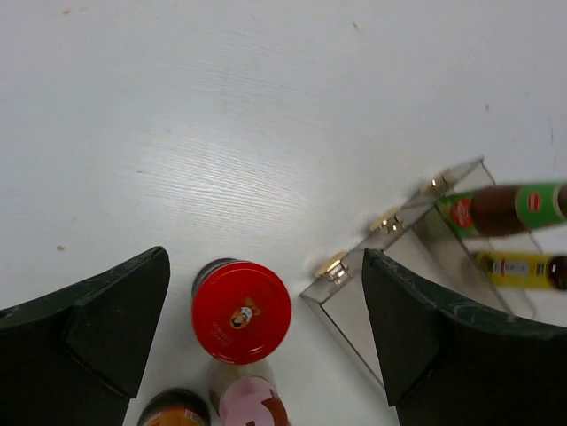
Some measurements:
### is the yellow-labelled sauce bottle at pixel (536, 271) more right than the gripper fingers
yes

### In the direction the gripper is pointing, how far off is the yellow-labelled sauce bottle at pixel (536, 271)? Tell me briefly.
About 91 millimetres along the axis.

